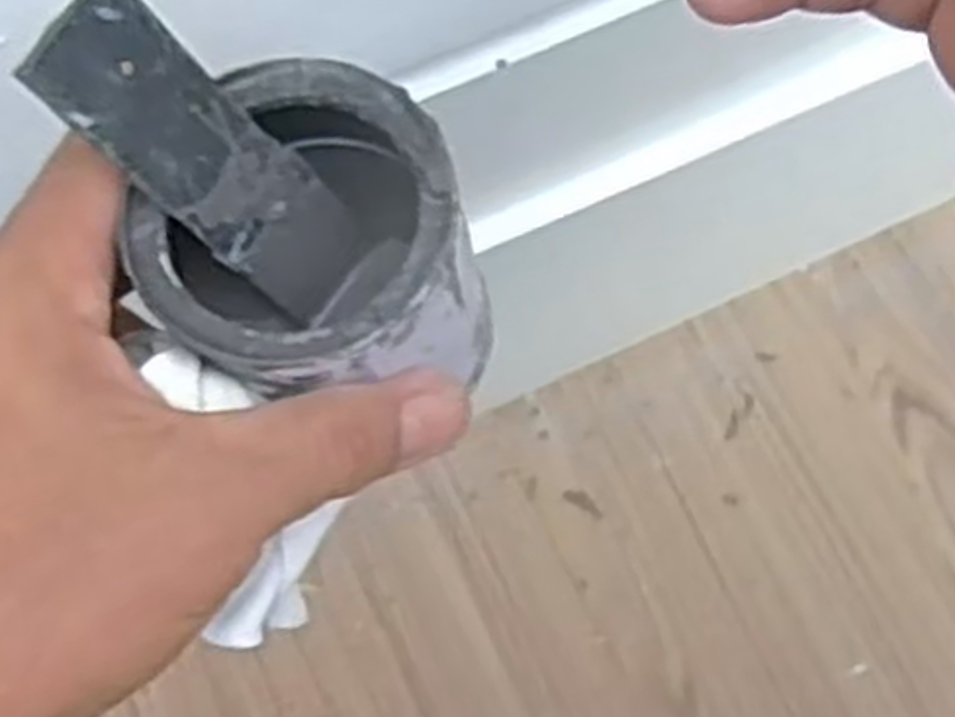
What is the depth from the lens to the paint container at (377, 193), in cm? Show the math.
Opposite edges: (119, 231), (469, 228)
True size across the line of sight: about 7.6 cm
Size in the image = sqrt((469 - 119)^2 + (231 - 228)^2) = 350 px
Focal length: about 1370 px
Distance = focal length * true size / size in the image = 1370 * 7.6 / 350 = 29.7 cm
